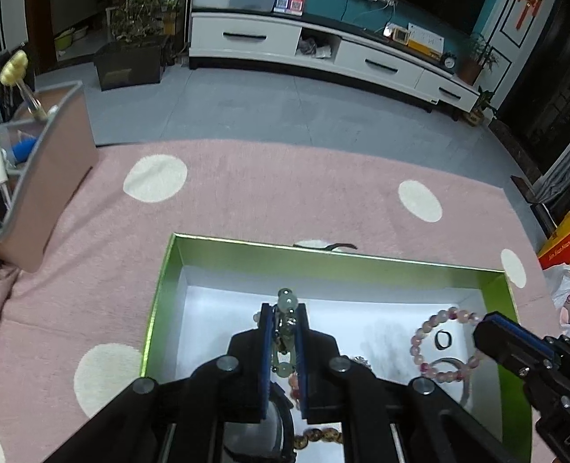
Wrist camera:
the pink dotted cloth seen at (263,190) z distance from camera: 0.278 meters
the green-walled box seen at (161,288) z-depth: 0.128 meters
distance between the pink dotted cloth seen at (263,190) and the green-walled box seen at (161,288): 0.171 meters
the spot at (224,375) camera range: 0.072 meters
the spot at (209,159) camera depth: 0.286 meters
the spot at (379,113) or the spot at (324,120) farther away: The spot at (379,113)
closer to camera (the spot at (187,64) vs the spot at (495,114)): The spot at (187,64)
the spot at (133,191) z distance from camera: 0.244 meters
